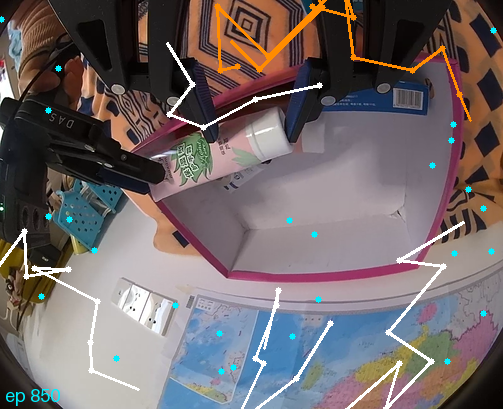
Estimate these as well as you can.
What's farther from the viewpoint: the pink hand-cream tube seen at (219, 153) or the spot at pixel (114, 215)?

The spot at pixel (114, 215).

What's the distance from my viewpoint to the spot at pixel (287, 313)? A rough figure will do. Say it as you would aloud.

Twenty-five centimetres.

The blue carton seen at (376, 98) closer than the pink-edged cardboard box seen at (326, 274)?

Yes.

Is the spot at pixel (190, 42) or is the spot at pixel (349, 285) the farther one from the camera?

The spot at pixel (349, 285).

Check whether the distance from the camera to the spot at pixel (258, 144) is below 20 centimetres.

Yes.

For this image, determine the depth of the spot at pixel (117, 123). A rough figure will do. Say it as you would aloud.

Twenty-seven centimetres.

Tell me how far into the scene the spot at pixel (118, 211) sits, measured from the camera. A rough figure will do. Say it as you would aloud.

Seventy-five centimetres.

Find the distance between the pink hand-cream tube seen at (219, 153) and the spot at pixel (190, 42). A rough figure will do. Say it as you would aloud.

Fifteen centimetres.

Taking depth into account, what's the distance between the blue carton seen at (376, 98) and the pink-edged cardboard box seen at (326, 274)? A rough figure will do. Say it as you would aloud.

Twenty-two centimetres.

